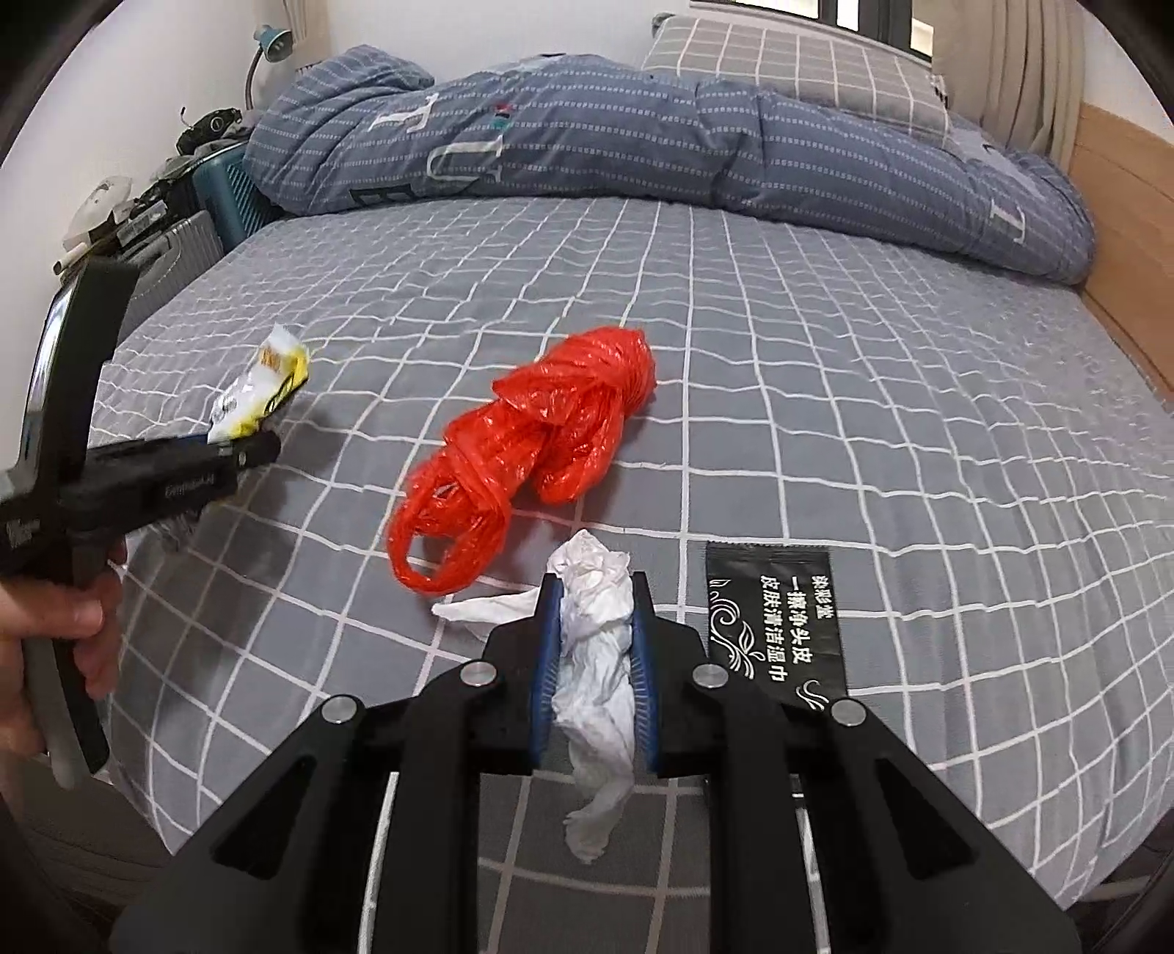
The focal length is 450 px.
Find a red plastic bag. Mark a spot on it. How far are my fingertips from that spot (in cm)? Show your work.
Where the fingertips would meet: pixel (601, 603), depth ≈ 12.9 cm
Red plastic bag: pixel (552, 425), depth ≈ 18.2 cm
Forward = object depth - fingertip depth = 18.2 - 12.9 = 5.3 cm
Right of the fingertips ≈ -2.0 cm
Down from the fingertips ≈ -5.8 cm
Total distance = sqrt(forward^2 + right^2 + down^2) = sqrt(5.3^2 + (-2.0)^2 + (-5.8)^2) = 8.1 cm
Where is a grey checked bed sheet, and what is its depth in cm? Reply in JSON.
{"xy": [943, 422], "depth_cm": 25.2}
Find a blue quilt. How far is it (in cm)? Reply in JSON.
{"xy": [365, 130], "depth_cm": 58.0}
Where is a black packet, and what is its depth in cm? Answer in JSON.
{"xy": [772, 597], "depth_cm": 17.6}
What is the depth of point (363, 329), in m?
0.332
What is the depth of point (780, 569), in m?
0.185
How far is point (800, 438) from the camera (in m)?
0.237
